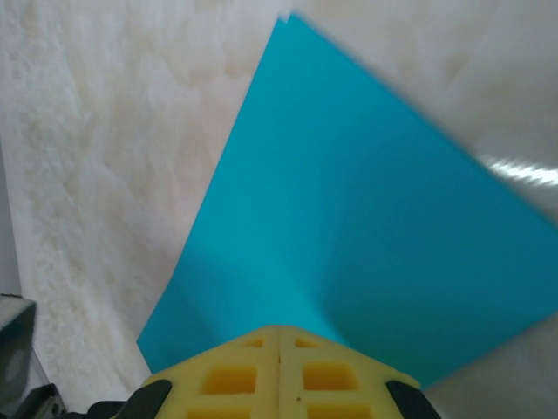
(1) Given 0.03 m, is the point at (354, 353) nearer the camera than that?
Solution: Nope.
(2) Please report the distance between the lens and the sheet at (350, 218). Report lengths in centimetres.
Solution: 9.3 cm.
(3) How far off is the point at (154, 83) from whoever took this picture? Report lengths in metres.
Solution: 0.152 m.
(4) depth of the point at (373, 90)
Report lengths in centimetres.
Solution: 8.3 cm.
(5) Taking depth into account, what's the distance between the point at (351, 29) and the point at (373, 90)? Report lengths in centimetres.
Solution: 1.7 cm.
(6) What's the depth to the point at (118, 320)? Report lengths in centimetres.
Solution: 23.0 cm.
